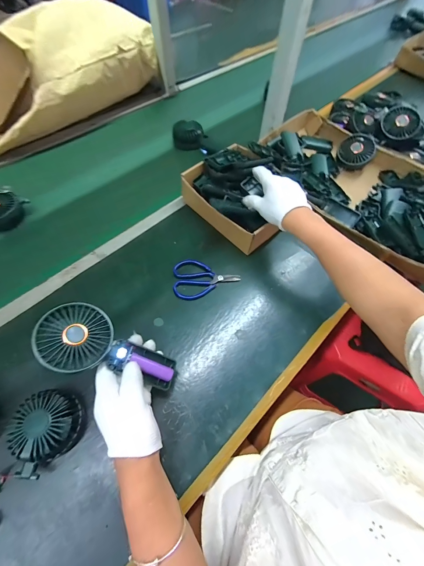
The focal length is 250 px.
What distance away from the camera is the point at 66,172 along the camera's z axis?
2.538ft

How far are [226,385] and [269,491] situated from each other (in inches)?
5.83

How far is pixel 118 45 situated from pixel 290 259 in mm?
762

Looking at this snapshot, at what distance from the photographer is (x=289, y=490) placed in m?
0.256

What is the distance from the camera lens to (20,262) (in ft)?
2.234

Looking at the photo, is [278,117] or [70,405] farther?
[278,117]

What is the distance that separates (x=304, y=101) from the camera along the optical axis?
173.6cm

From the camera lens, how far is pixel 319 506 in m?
0.222

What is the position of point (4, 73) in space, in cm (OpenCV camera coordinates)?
(-50.8, -51.2, 61.9)

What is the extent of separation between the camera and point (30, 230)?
70.3 centimetres

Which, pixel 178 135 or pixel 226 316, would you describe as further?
pixel 178 135

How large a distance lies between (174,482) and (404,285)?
421mm

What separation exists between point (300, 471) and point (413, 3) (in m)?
2.457

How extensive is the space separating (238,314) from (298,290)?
0.141 m

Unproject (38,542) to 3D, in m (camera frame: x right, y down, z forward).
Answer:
(-0.211, 0.316, 0.308)

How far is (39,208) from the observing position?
0.724m

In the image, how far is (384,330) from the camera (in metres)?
0.362

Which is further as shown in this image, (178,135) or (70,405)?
(178,135)

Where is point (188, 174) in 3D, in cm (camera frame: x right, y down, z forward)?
(-5.0, -22.7, 53.1)

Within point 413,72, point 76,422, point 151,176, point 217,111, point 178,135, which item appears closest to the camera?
point 76,422

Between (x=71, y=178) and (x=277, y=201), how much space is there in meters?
0.676

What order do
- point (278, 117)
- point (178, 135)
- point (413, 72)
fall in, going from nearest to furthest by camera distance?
1. point (278, 117)
2. point (178, 135)
3. point (413, 72)

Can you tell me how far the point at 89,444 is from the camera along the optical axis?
36.7cm
